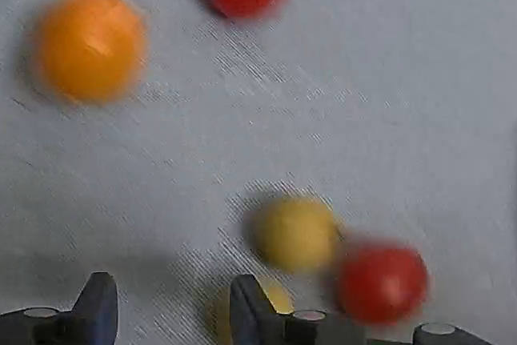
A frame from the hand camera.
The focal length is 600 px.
Disregarding distance from the camera, which is smaller: the small orange at pixel 92,40 or the yellow-green fruit at pixel 296,235? -> The yellow-green fruit
If the robot picked up the small orange at pixel 92,40, which horizontal direction would it need to carry it to reach the yellow-green fruit at pixel 296,235? -> Right
In terms of the image's left and right, which way does the bright red round tomato at pixel 381,278 go to reach the small orange at pixel 92,40? -> Left
Down or up in the picture: which way must the yellow-green fruit at pixel 296,235 go to end up at the small orange at pixel 92,40? -> Up
To get the bright red round tomato at pixel 381,278 onto the small orange at pixel 92,40, is the required image direction down or up? -> Up
